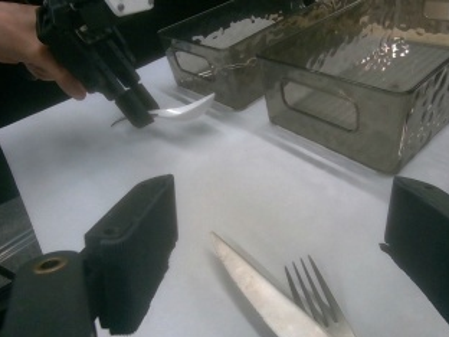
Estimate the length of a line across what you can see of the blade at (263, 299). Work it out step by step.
True size ≈ 1.7 cm
Endpoints: (254, 308), (275, 288)
Size in the image = √((275 − 254)² + (308 − 288)²) = 29 px
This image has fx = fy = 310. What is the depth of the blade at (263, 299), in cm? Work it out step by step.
Distance = focal length × true size / size in the image = 310 × 1.7 / 29 = 18.2 cm
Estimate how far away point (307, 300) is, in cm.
19.0
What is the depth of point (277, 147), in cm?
31.1
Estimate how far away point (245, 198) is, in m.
0.267
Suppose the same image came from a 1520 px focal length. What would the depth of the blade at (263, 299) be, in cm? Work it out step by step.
Distance = focal length × true size / size in the image = 1520 × 1.7 / 29 = 89.1 cm
